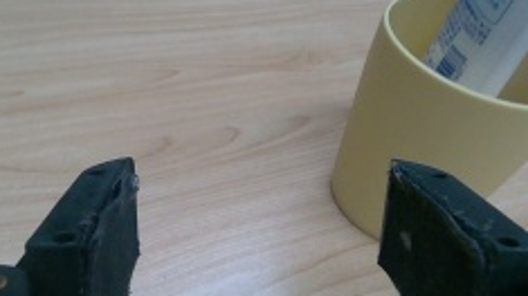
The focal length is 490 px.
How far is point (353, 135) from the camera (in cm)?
23.4
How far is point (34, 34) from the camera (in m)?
0.331
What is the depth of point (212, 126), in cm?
29.3
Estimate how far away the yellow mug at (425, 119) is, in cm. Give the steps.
Actual size ≈ 7.2 cm
Edge pixels: (356, 92), (526, 158)
Apparent size = √((526 − 356)² + (158 − 92)²) = 182 px
Depth = focal length × actual size / apparent size = 490 × 7.2 / 182 = 19.4 cm
